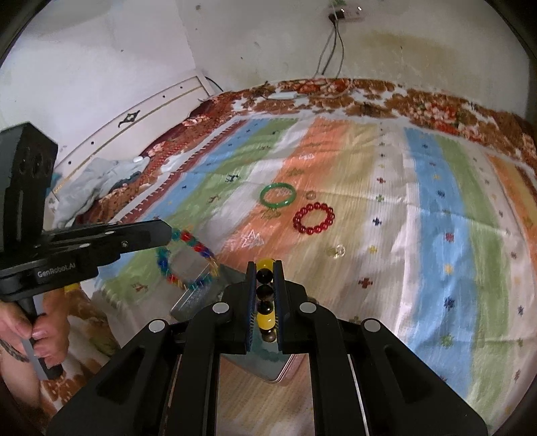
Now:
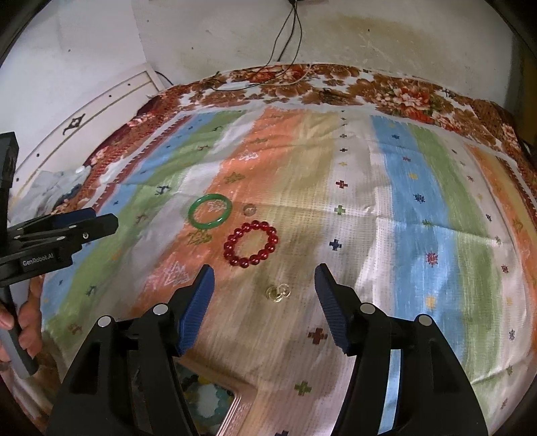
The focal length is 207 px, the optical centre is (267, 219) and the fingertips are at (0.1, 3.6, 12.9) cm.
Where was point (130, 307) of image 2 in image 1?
[207, 264]
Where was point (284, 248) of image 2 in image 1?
[339, 222]
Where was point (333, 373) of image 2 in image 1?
[377, 310]
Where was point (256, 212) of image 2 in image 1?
[316, 197]
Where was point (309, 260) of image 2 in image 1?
[358, 231]
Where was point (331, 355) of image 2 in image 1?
[375, 297]
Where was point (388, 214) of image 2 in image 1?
[415, 203]
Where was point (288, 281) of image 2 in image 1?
[343, 245]
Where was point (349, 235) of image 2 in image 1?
[387, 216]
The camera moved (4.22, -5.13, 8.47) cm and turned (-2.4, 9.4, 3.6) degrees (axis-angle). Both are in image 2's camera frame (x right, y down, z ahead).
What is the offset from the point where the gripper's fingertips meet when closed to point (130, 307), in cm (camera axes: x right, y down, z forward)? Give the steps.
Match in image 1: (207, 264)
Lens distortion: too large to triangulate
Depth ≈ 21.6 cm
Right of the camera ≈ -18.7 cm
Down from the camera ≈ 11.9 cm
From the fingertips = (right, down, depth) − fingertips = (-18.7, 11.9, 21.6) − (0.1, 3.6, 12.9) = (-18.8, 8.3, 8.7) cm
Would the fingertips close on that exact spot? no
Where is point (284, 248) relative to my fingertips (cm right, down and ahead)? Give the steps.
Match in image 1: (339, 222)
Lens distortion: small
Corrected for the turn = (339, 222) rotated by (2.4, -9.4, -3.6) degrees = (303, 210)
Disparity in y = 210 − 248 = -38 px
Pixels from centre = 210 − 219 = -9 px
Depth = (focal length × move down − pixels from centre × move ahead) ÷ disparity = (207 × (-5.13) − (-9) × 8.47) ÷ (-38) = (-1061.91 − (-76.23)) ÷ (-38) = -985.68 ÷ (-38) = 25.9 cm
Right of the camera = (x − centre x) × depth ÷ focal length = (284 − 267) × 25.9 ÷ 207 = 2.1 cm
Down from the camera = (y − centre y) × depth ÷ focal length = (248 − 219) × 25.9 ÷ 207 = 3.6 cm
From the fingertips = (right, down, depth) − fingertips = (2.1, 3.6, 25.9) − (0.1, 3.6, 12.9) = (2.0, 0.0, 13.0) cm
Would the fingertips close on that exact spot? no
